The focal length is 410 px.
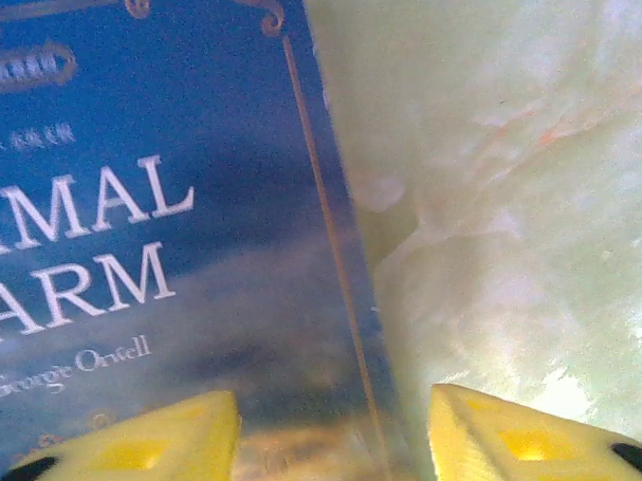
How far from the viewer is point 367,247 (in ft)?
0.39

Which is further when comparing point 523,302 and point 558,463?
point 523,302

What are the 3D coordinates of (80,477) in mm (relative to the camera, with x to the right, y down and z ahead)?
(-35, 34, 59)

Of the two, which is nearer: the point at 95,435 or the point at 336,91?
the point at 95,435

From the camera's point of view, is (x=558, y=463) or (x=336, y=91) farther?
(x=336, y=91)

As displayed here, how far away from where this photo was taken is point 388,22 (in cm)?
10.4

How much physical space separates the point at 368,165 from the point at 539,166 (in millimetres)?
43

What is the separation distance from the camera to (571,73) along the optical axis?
9.4cm

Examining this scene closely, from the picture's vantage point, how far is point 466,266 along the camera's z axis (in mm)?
110

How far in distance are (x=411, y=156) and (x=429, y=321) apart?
1.81 inches

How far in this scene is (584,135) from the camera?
0.10 metres

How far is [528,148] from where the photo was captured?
0.10m

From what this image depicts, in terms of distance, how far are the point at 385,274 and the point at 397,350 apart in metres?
0.02

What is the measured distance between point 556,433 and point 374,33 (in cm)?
9.7

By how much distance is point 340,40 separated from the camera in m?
0.11

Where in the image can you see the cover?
(163, 235)

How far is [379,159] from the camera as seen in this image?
0.11 meters

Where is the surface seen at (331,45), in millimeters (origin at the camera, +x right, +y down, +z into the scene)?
(3, -52, 110)
